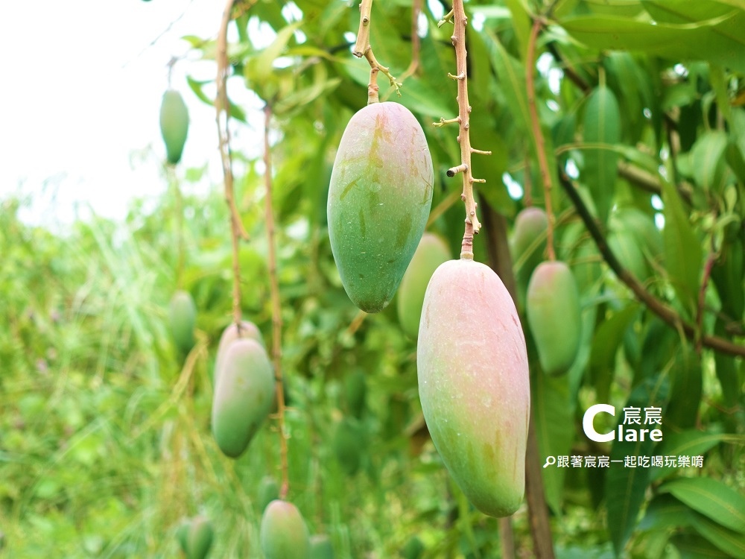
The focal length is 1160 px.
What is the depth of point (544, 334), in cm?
99.0
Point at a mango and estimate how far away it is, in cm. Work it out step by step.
Location: (474, 382)
Opposite edges: (459, 261), (495, 514)
Apparent size = sqrt((495 - 459)**2 + (514 - 261)**2) = 256 px
Real size ~ 15.2 cm
Depth = focal length * real size / apparent size = 1160 * 15.2 / 256 = 68.9 cm
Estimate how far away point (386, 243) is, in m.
0.702
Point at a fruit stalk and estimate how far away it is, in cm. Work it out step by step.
Location: (273, 294)
Opposite edges: (264, 106), (284, 497)
Apparent size = sqrt((284 - 264)**2 + (497 - 106)**2) = 392 px
Real size ~ 35.0 cm
Depth = focal length * real size / apparent size = 1160 * 35.0 / 392 = 103.6 cm
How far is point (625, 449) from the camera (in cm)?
115.6
